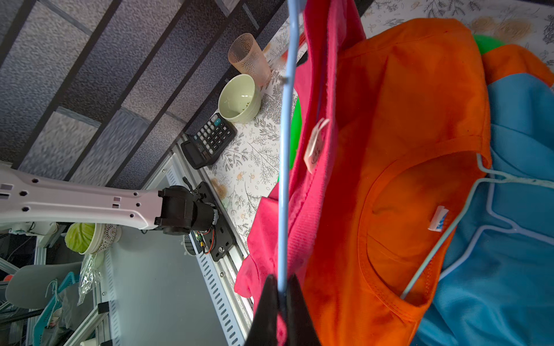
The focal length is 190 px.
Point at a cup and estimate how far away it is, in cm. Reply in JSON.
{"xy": [247, 56], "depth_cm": 44.1}
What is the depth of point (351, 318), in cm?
21.0
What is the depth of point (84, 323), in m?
0.587
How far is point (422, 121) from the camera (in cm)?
23.2
